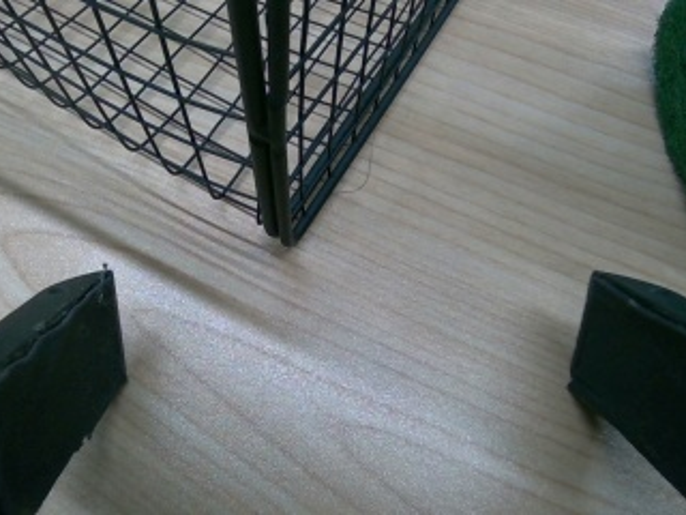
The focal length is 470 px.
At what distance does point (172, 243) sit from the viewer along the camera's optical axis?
0.105m

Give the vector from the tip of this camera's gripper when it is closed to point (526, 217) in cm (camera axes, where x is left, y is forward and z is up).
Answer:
(-4.4, 0.2, 1.8)

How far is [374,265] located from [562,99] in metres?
0.075

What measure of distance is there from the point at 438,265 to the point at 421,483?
4.6 cm

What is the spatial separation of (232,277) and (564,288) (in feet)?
0.242

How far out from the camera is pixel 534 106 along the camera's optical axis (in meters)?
0.132

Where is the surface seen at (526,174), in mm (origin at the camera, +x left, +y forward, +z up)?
(-46, 121, 21)

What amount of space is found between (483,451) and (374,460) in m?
0.021

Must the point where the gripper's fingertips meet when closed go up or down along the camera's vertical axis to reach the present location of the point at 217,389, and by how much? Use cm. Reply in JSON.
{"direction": "down", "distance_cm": 1.8}

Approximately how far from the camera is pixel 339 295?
0.102 m

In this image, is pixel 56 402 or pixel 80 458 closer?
pixel 56 402

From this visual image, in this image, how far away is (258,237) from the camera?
0.353 feet

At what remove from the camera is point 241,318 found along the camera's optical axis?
0.098m

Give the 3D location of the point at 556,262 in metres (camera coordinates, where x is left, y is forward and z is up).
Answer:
(-0.048, 0.110, -0.001)

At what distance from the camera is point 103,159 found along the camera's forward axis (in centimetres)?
11.5

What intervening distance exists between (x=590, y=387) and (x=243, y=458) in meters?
0.065

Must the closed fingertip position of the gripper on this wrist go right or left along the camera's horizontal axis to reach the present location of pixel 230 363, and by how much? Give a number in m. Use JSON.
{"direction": "left", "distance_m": 0.023}

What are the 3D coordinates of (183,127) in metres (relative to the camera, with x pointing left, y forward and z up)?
(0.042, 0.120, 0.034)

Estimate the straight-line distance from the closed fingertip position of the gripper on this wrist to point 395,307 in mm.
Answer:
16

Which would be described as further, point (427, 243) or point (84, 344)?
point (427, 243)

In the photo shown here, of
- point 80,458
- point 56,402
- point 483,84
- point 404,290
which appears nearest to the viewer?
point 56,402

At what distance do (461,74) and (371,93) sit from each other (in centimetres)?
2.9

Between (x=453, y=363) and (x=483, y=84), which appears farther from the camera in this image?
(x=483, y=84)

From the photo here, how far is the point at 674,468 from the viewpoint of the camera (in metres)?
0.071

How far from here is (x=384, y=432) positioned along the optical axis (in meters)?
0.090

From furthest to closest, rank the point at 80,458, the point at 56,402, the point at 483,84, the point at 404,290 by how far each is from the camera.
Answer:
the point at 483,84
the point at 404,290
the point at 80,458
the point at 56,402

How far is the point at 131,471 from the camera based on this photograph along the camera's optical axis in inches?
3.29
